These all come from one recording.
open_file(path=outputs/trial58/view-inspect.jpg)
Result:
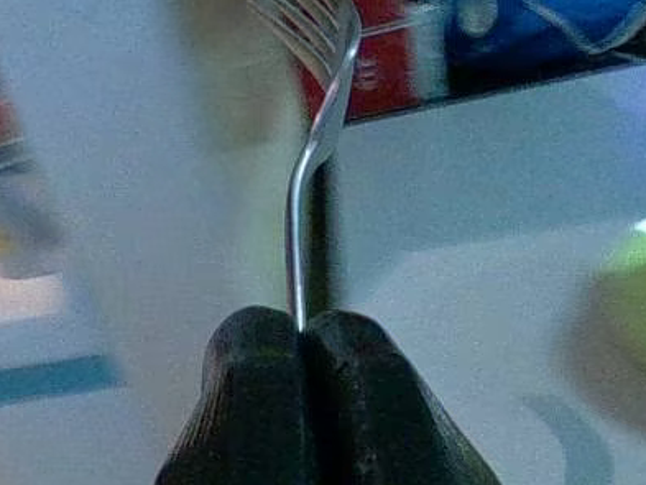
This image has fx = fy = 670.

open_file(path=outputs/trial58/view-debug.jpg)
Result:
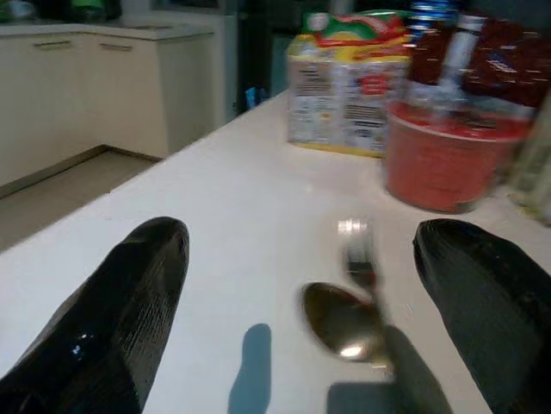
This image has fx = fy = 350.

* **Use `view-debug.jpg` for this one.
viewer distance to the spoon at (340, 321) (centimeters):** 21
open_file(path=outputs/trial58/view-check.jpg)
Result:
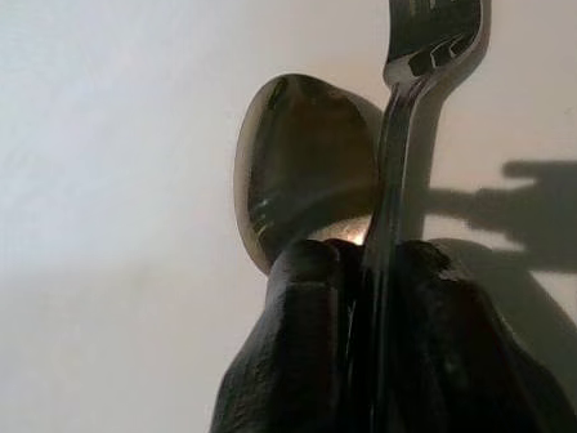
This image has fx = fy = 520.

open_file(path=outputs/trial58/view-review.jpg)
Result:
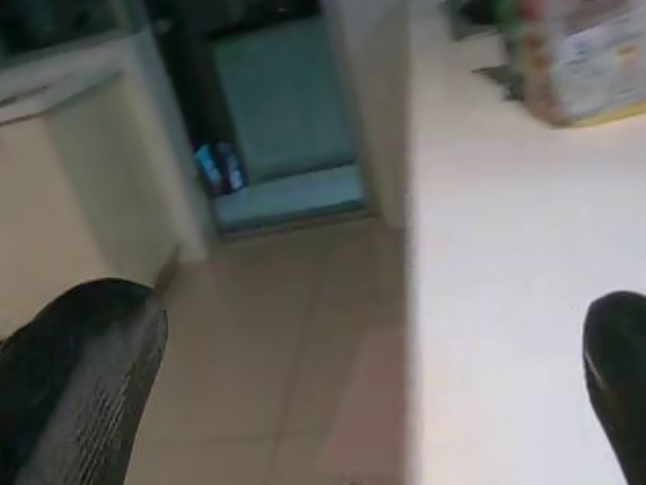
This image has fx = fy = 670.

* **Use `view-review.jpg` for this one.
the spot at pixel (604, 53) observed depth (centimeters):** 47
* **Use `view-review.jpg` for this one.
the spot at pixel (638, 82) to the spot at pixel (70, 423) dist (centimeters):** 49
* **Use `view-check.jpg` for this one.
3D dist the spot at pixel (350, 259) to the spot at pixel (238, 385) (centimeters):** 5
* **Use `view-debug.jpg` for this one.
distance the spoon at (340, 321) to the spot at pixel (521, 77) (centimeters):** 31
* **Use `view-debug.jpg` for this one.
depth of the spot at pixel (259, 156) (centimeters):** 43
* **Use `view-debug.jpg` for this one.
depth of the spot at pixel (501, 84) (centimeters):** 35
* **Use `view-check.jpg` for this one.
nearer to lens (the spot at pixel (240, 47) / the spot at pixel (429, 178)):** spot at pixel (429, 178)
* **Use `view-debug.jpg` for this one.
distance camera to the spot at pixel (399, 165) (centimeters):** 34
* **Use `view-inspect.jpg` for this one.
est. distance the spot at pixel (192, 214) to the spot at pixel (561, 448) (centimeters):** 20
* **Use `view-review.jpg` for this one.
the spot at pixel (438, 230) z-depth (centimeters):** 39
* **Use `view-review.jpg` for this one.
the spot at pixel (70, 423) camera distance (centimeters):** 7
